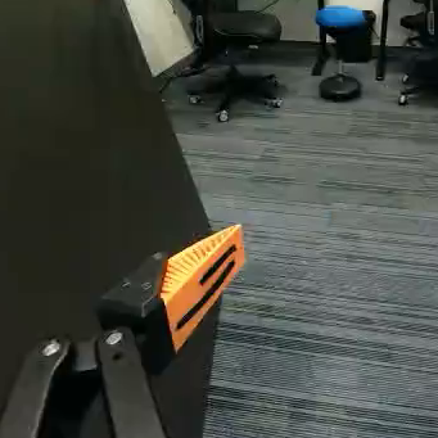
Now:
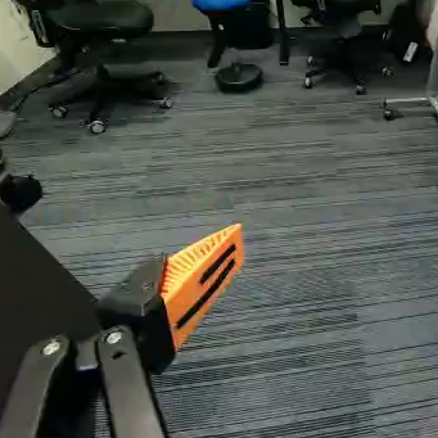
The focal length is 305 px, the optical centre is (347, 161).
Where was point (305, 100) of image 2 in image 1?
[399, 116]
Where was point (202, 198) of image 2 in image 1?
[304, 191]
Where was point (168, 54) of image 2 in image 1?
[279, 60]
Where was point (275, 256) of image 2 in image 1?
[365, 255]
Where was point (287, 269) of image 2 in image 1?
[376, 269]
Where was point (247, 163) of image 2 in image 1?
[344, 167]
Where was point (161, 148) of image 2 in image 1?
[271, 141]
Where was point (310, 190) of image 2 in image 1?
[400, 202]
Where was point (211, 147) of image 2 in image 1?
[313, 147]
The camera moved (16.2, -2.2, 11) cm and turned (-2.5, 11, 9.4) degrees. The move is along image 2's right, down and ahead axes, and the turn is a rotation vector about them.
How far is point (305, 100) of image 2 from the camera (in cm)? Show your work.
In image 1: (399, 116)
Lens distortion: small
Corrected for the turn = (399, 116) rotated by (2.5, -11, -9.4) degrees = (331, 100)
Parallax in x = 331 − 305 = 26 px
Pixels from centre = 331 − 347 = -16 px
Depth = (focal length × move right − pixels from centre × move ahead) / parallax = (305 × 16.2 − (-16) × 11) / 26 = (4941 − (-176)) / 26 = 5117 / 26 = 196.8 cm
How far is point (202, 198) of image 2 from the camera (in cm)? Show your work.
In image 1: (304, 191)
Lens distortion: small
Corrected for the turn = (304, 191) rotated by (2.5, -11, -9.4) degrees = (247, 191)
Parallax in x = 247 − 202 = 45 px
Pixels from centre = 247 − 347 = -100 px
Depth = (focal length × move right − pixels from centre × move ahead) / parallax = (305 × 16.2 − (-100) × 11) / 45 = (4941 − (-1100)) / 45 = 6041 / 45 = 134.2 cm
